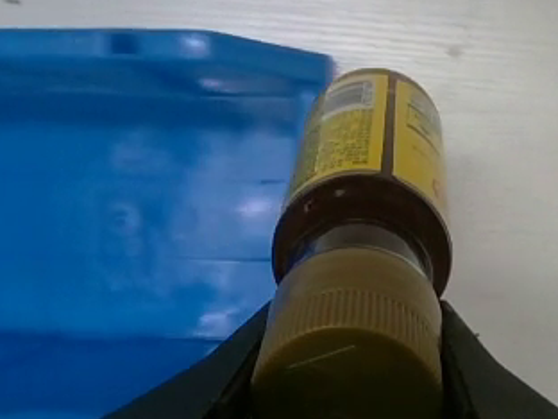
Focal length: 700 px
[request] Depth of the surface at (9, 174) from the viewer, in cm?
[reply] 38.7
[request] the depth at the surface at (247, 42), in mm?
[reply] 261
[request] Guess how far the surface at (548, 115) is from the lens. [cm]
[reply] 33.5
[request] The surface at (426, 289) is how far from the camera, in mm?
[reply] 113
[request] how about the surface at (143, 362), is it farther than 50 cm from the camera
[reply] no
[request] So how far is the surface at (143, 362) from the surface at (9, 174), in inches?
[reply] 5.0
